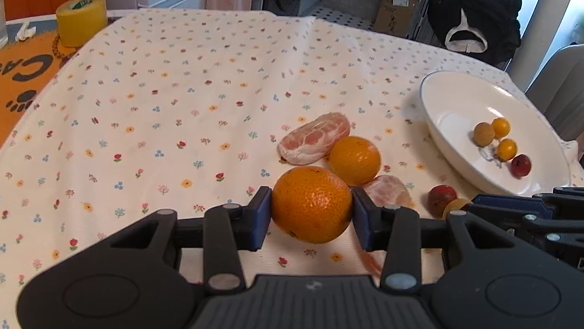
Suppose something hits the yellow tape roll on the side next to the orange at (310, 199). Does the yellow tape roll move left or right in the image?
A. left B. right
A. left
Scanning the photo from its left edge to its right, does the centre come after or before the yellow tape roll?
A. after B. before
A. after
A graduated filter darkens the photo progressively toward its bottom edge. Which of the yellow tape roll or the orange at (310, 199) gets darkened more?
A. the orange B. the yellow tape roll
A. the orange
Would someone who claims the white plate at (458, 101) lies left of the image centre be mistaken?
A. no B. yes
B. yes
To slide the white plate at (458, 101) away from the centre of the photo, which side of it should you push on, right or left?
A. left B. right
A. left
